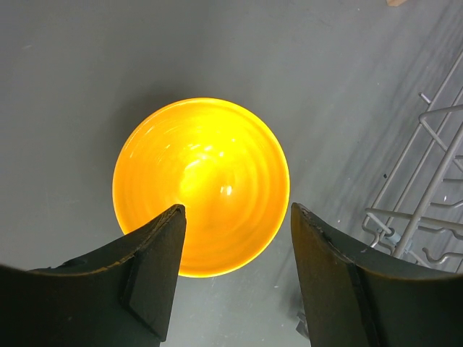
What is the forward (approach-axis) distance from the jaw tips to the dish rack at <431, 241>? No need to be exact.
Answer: 3 inches in the pointing direction.
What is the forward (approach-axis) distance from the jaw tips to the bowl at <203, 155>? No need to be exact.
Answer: 3 inches in the pointing direction.
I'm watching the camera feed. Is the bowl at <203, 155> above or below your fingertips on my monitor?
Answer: The bowl at <203, 155> appears above the fingertips in the 2D image.
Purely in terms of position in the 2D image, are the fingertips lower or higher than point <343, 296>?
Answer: The fingertips are higher in the 2D image.
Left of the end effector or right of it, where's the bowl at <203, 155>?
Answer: Hmm, left.
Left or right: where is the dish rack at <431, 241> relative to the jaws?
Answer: The answer is right.
